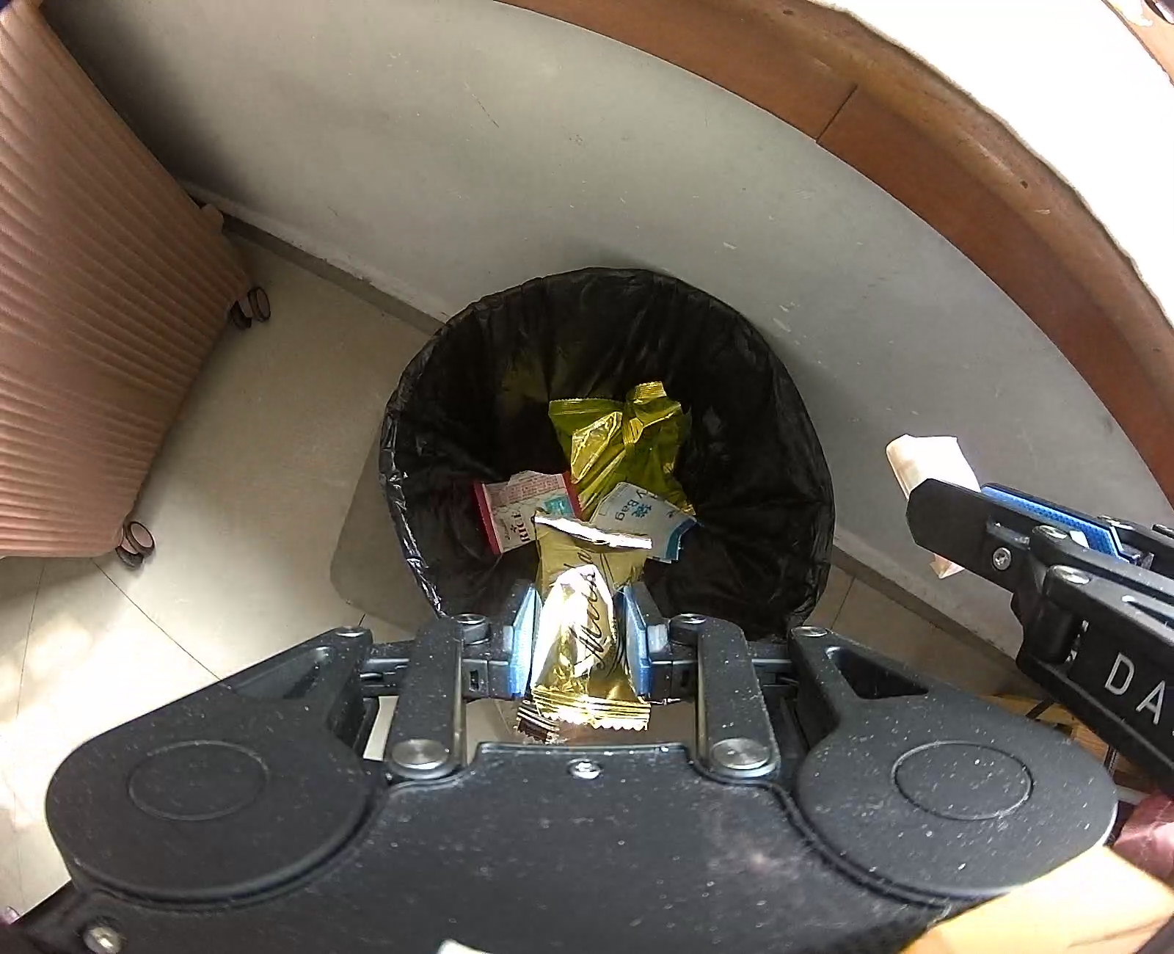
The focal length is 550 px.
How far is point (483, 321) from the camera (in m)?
0.349
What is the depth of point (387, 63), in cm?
25.4
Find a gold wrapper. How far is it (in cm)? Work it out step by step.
Pixel: (629, 439)
Edges: (565, 453), (679, 447)
Apparent size = √((679 − 565)² + (453 − 447)²) = 114 px
True size ≈ 9.5 cm
Distance from the camera = focal length × true size / apparent size = 550 × 9.5 / 114 = 45.8 cm
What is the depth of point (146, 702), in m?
0.608
